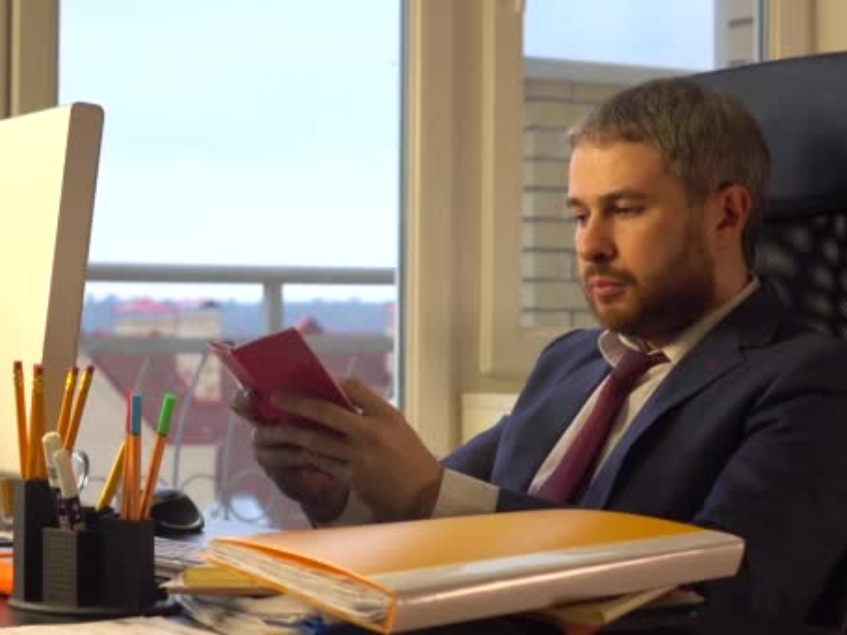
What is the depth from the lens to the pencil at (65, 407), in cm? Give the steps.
Edge pixels: (73, 366), (60, 435)
Physical size across the view ≈ 5.4 cm
Size in pixels = √((73 - 60)² + (435 - 366)²) = 70 px
Focal length ≈ 2650 px
Distance from the camera = focal length × physical size / size in pixels = 2650 × 5.4 / 70 = 204.4 cm
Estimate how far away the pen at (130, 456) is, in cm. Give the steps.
Edge pixels: (135, 393), (129, 519)
Physical size across the view ≈ 9.4 cm
Size in pixels = √((135 - 129)² + (519 - 393)²) = 126 px
Distance from the camera = focal length × physical size / size in pixels = 2650 × 9.4 / 126 = 197.7 cm
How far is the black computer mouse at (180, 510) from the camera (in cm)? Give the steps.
Edge pixels: (149, 516), (203, 516)
Physical size across the view ≈ 5.2 cm
Size in pixels = 203 - 149 = 54 px
Distance from the camera = focal length × physical size / size in pixels = 2650 × 5.2 / 54 = 255.2 cm
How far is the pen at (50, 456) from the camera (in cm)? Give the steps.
Edge pixels: (49, 431), (58, 495)
Physical size across the view ≈ 4.8 cm
Size in pixels = √((58 - 49)² + (495 - 431)²) = 65 px
Distance from the camera = focal length × physical size / size in pixels = 2650 × 4.8 / 65 = 195.7 cm
